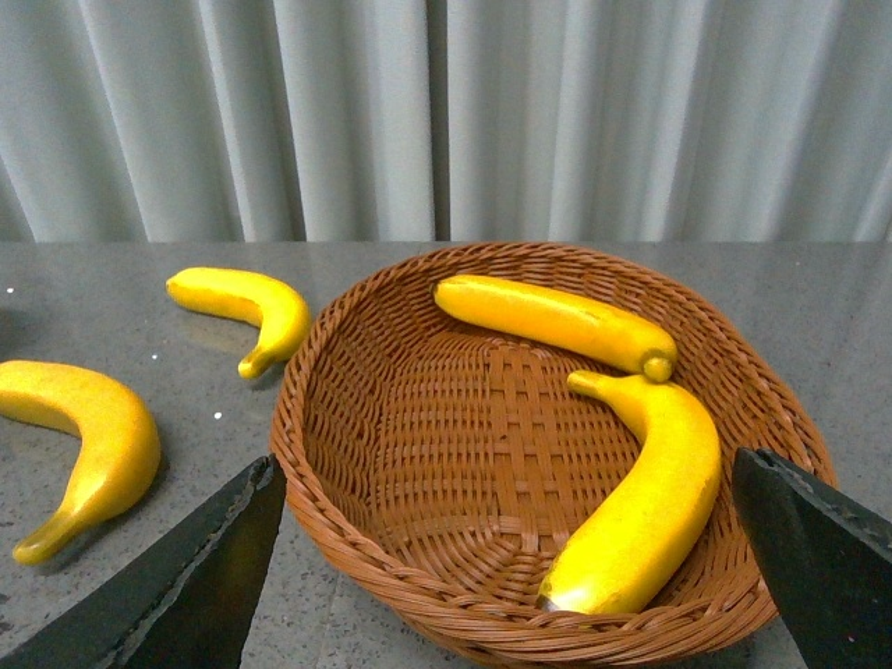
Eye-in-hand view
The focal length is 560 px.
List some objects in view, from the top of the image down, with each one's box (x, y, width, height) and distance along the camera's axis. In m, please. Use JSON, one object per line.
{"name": "brown wicker basket", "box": [270, 243, 566, 425], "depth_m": 0.311}
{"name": "yellow banana", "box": [166, 268, 145, 111], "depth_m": 0.427}
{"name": "yellow banana", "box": [433, 275, 244, 107], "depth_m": 0.351}
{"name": "yellow banana", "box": [0, 360, 160, 204], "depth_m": 0.290}
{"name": "yellow banana", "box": [537, 371, 185, 242], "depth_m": 0.215}

